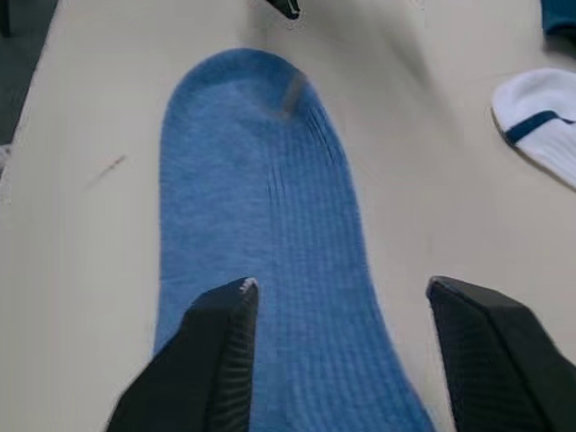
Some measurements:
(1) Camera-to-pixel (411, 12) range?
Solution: 28.2 cm
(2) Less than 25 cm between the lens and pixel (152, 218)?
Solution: Yes
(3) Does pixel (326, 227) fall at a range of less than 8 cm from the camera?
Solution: No
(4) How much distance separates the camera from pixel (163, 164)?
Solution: 19.7 cm
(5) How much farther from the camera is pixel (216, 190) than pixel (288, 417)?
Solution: 5.1 cm
